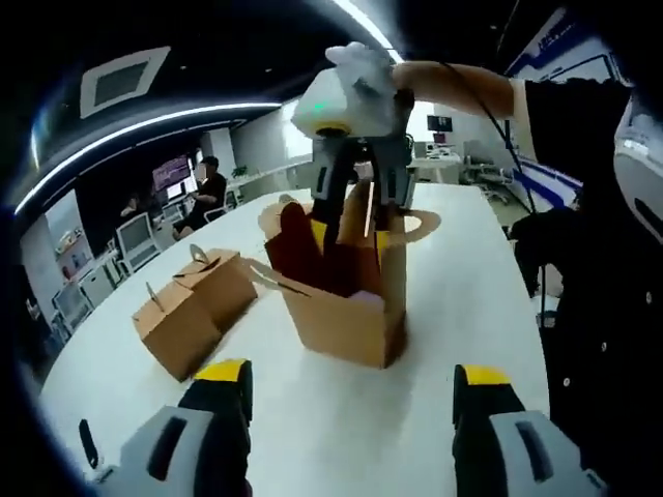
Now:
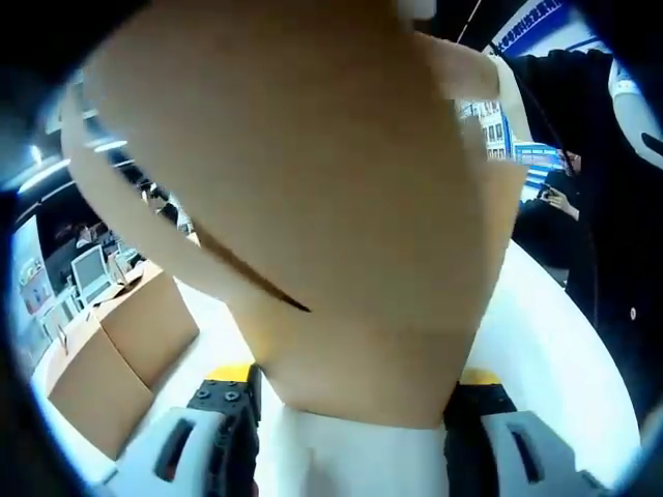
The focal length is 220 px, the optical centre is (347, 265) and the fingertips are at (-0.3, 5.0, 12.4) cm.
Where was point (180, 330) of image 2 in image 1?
[244, 294]
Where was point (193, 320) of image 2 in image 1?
[253, 287]
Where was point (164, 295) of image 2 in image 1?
[235, 271]
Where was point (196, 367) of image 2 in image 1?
[252, 319]
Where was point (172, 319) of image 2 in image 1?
[239, 286]
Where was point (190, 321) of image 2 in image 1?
[251, 288]
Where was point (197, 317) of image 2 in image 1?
[253, 285]
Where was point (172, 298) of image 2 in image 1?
[240, 273]
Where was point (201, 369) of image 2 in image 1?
[256, 319]
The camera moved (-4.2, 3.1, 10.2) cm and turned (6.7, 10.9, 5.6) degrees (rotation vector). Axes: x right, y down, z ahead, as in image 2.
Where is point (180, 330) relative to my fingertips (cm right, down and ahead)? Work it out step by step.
Match in image 1: (244, 294)
Lens distortion: too large to triangulate
Estimated depth ≈ 16.9 cm
Right of the camera ≈ -17.1 cm
Down from the camera ≈ 6.7 cm
From the fingertips = (right, down, depth) - fingertips = (-17.1, 6.7, 16.9) - (-0.3, 5.0, 12.4) = (-16.8, 1.7, 4.5) cm
Would the fingertips close on that exact spot? no
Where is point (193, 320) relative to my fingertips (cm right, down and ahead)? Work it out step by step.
Match in image 1: (253, 287)
Lens distortion: too large to triangulate
Estimated depth ≈ 18.7 cm
Right of the camera ≈ -16.6 cm
Down from the camera ≈ 5.9 cm
From the fingertips = (right, down, depth) - fingertips = (-16.6, 5.9, 18.7) - (-0.3, 5.0, 12.4) = (-16.3, 0.9, 6.3) cm
Would the fingertips close on that exact spot? no
